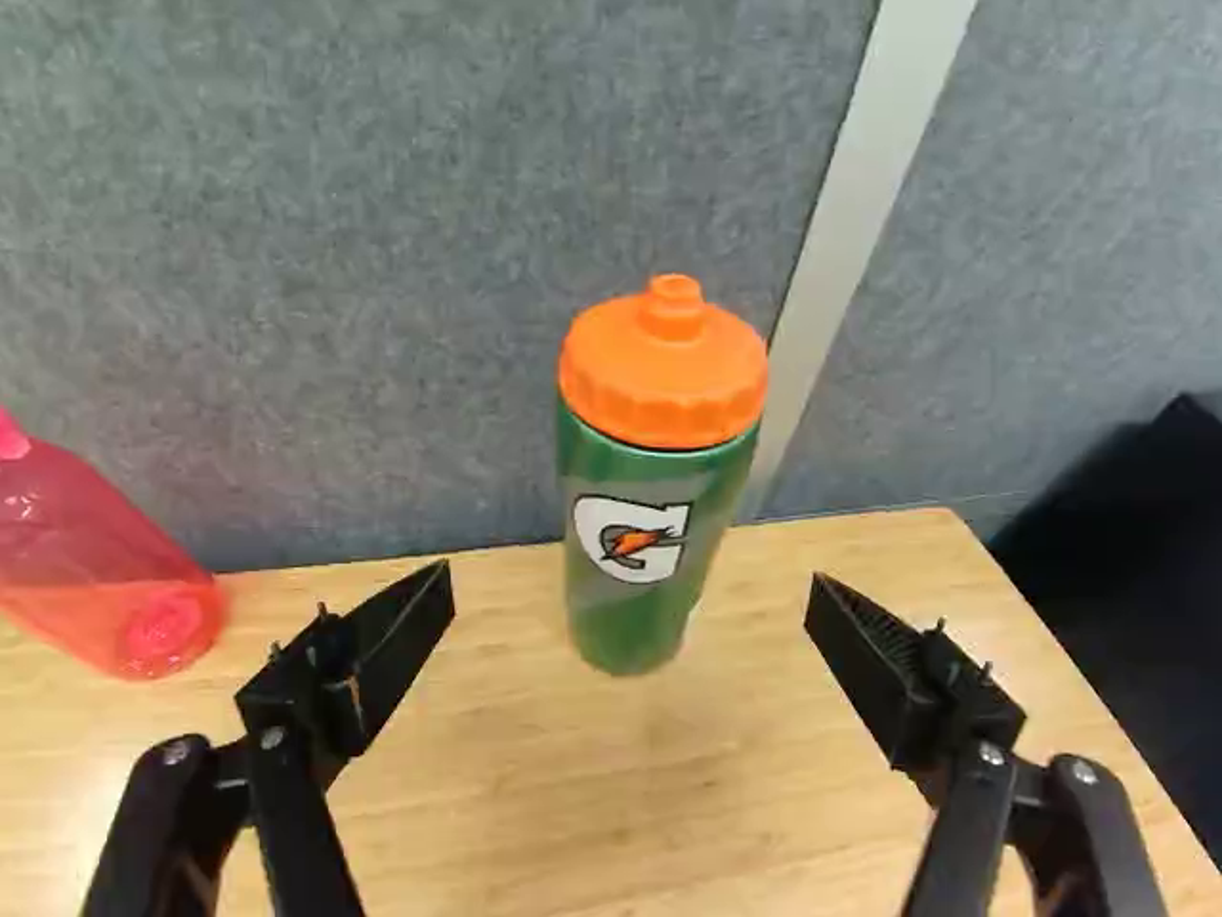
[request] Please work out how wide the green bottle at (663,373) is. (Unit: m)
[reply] 0.066 metres
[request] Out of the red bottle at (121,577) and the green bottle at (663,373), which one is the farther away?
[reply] The red bottle
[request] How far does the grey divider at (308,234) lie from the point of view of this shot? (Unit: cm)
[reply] 19.2 centimetres
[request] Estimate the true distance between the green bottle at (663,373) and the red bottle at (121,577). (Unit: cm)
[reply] 27.2 centimetres
